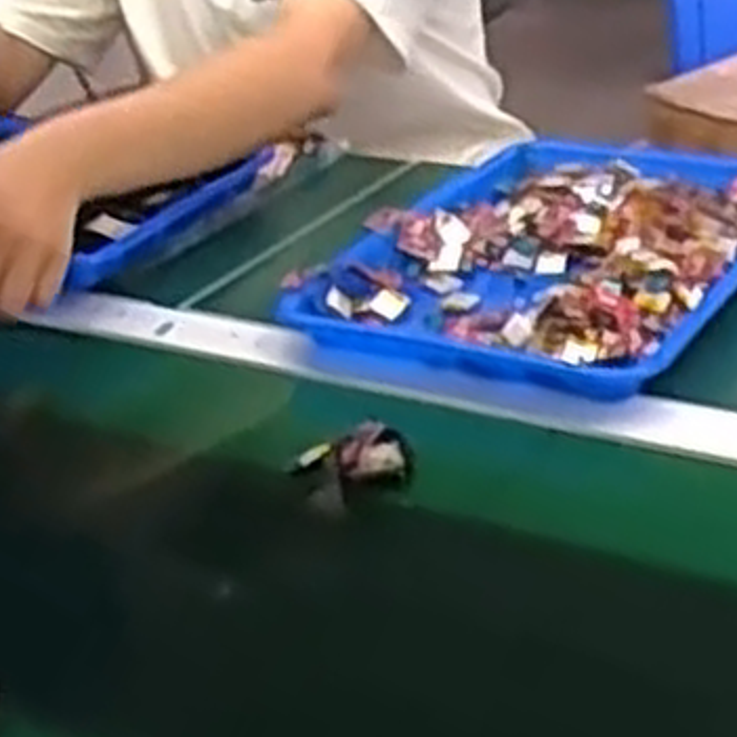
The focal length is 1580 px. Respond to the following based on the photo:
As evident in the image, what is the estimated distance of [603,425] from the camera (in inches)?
31.99

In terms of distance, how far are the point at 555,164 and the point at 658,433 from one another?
30.9 cm

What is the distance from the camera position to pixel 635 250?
0.92 m

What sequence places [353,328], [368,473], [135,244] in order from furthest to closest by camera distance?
[135,244] > [353,328] > [368,473]

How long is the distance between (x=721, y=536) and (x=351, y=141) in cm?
46.6

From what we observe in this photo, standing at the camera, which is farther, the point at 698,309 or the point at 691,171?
the point at 691,171

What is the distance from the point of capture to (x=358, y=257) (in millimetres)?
967

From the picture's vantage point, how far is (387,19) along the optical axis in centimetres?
114.0

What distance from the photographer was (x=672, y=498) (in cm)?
88.1

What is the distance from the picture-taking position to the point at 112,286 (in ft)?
3.36

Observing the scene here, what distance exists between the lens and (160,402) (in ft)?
3.43

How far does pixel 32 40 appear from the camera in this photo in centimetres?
132.2

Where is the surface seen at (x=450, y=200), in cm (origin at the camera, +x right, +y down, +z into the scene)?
(5.3, -10.9, 102.2)

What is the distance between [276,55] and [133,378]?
0.23m

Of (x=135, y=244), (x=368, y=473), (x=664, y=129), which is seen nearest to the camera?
(x=368, y=473)

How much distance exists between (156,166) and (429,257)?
179 mm

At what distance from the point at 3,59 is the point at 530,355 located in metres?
0.66

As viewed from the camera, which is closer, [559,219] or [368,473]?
[368,473]

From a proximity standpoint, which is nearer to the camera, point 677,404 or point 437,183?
point 677,404

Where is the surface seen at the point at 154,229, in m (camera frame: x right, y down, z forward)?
(-0.139, -0.090, 1.031)

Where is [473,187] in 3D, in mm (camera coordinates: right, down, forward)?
(69, -120, 1042)

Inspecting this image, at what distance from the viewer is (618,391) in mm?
820

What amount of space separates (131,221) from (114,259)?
0.04 meters
